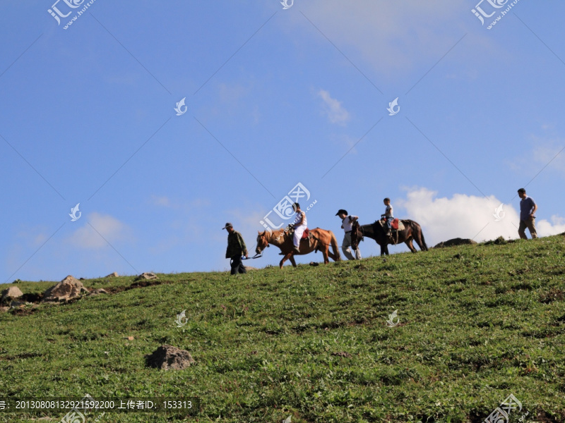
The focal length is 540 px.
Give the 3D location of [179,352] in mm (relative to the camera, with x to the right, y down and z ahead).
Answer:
(-2866, 3907, 14983)

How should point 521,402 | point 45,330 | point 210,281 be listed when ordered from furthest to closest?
point 210,281 → point 45,330 → point 521,402

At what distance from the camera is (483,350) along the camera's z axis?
43.0 feet

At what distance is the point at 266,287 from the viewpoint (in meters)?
22.8

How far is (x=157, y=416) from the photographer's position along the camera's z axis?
11246 millimetres

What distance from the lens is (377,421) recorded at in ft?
33.4

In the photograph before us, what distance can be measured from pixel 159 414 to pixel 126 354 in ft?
17.2

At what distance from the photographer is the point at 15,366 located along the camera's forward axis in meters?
15.8

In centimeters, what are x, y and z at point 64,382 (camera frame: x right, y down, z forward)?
(-552, 435, 1375)

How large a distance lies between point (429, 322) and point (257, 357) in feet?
18.5

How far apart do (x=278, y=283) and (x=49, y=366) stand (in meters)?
10.3

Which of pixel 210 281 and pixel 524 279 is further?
pixel 210 281

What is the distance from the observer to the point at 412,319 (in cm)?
1689

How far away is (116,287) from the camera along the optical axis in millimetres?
29142

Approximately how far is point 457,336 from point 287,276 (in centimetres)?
1108

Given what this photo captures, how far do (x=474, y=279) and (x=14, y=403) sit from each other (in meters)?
15.3

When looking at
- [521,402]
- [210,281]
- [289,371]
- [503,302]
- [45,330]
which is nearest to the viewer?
[521,402]

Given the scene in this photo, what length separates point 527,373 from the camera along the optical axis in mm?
11577

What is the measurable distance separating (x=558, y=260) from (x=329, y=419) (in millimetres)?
14411

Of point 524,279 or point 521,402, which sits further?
point 524,279

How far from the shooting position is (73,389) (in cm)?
1314

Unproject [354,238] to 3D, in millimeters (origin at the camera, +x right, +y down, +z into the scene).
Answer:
(4007, 1525, 30115)
